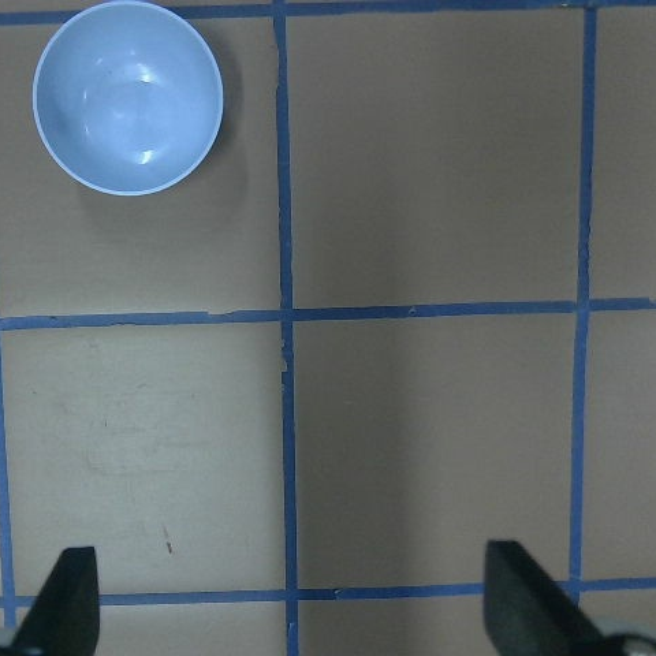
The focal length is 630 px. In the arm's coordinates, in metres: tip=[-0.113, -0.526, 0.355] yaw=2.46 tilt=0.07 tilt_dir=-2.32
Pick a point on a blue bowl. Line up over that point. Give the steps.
Blue bowl: pixel (129, 81)
Spot straight below the gripper: (254, 378)
Offset right in the image ~ -0.093 m
Offset up in the image ~ 0.238 m
Image right, in the arm's axes = (cos(yaw), sin(yaw)) = (cos(2.46), sin(2.46)) = (-0.777, 0.630)
Image up, in the arm's axes = (-sin(yaw), cos(yaw)) = (-0.630, -0.777)
Move = offset right * image right + offset up * image up = -0.093 * (-0.777, 0.630) + 0.238 * (-0.630, -0.777) = (-0.078, -0.244) m
New position = tip + move = (-0.113, -0.526) + (-0.078, -0.244) = (-0.191, -0.770) m
Length of the move = sqrt((-0.078)**2 + (-0.244)**2) = 0.256 m
Lined up before the move (within 0.02 m)? 0.256 >= 0.02, so no
